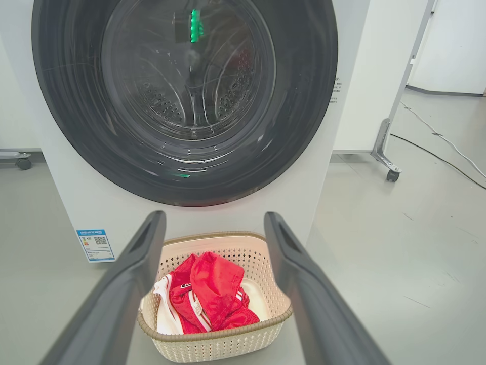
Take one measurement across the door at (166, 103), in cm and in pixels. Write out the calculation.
Actual size: about 45.6 cm
Endpoints: (46, 103), (325, 103)
Size in the image = 325 - 46 = 279 px
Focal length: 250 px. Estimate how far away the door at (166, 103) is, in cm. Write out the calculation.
Distance = focal length * actual size / size in the image = 250 * 45.6 / 279 = 40.9 cm
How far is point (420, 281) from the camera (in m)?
0.631
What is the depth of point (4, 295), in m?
0.561
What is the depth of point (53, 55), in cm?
35.3
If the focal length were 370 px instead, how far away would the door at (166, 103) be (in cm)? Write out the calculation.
Distance = focal length * actual size / size in the image = 370 * 45.6 / 279 = 60.5 cm
